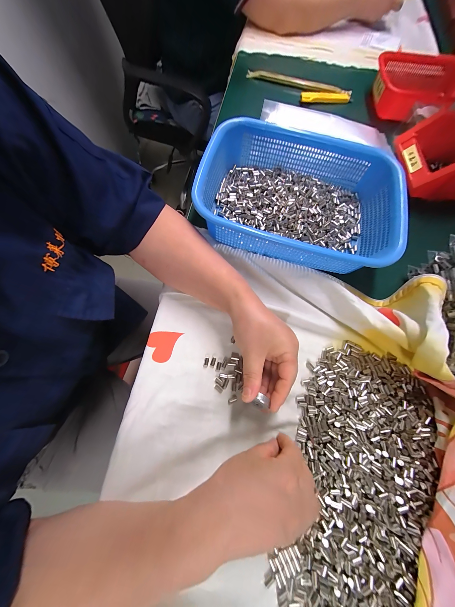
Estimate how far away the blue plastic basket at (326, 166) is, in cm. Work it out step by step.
Edges: (195, 174), (407, 224)
True size parallel to the image plane ~ 33.8 cm
Apparent size = sqrt((407 - 195)**2 + (224 - 174)**2) = 218 px
Focal length ~ 200 px
Distance = focal length * true size / apparent size = 200 * 33.8 / 218 = 31.0 cm
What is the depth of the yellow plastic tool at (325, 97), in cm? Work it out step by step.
Edges: (300, 97), (350, 97)
True size parallel to the image plane ~ 11.2 cm
Apparent size = 350 - 300 = 50 px
Distance = focal length * true size / apparent size = 200 * 11.2 / 50 = 44.8 cm
